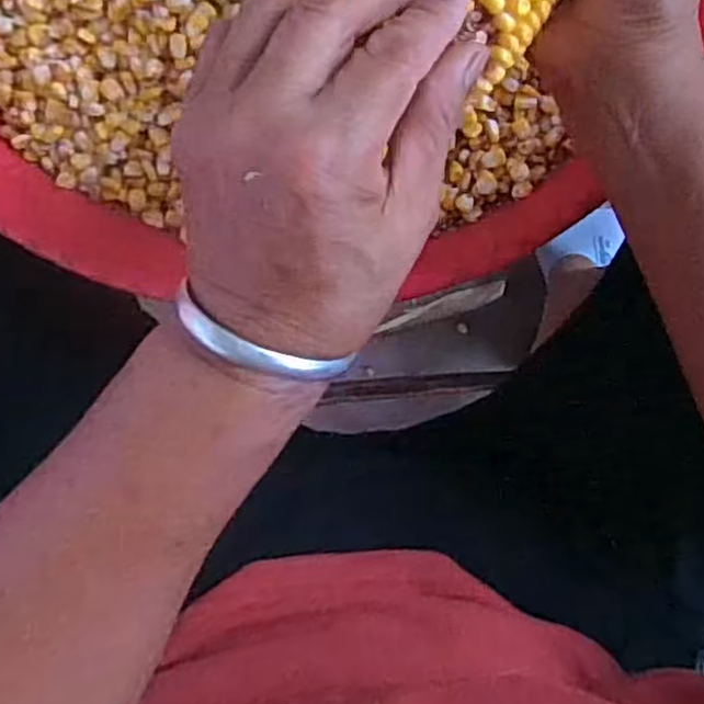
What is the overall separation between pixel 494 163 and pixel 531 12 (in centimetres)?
11.9

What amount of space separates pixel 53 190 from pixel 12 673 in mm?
222

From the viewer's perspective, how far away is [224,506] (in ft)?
0.876

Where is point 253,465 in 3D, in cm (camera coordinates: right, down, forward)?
(-2.8, 3.3, 26.6)

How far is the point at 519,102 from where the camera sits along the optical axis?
340mm

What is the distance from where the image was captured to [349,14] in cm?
21.0

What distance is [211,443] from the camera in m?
0.249

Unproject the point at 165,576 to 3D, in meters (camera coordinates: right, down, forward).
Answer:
(-0.054, 0.066, 0.271)

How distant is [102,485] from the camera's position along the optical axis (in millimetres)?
254

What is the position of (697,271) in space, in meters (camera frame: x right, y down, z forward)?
(0.131, -0.029, 0.259)

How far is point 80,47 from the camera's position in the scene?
0.377m

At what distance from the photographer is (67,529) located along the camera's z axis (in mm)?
256

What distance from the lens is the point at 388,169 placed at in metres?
0.235

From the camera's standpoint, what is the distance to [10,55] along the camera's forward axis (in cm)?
38.8

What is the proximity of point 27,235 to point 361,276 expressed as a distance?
8.23 inches
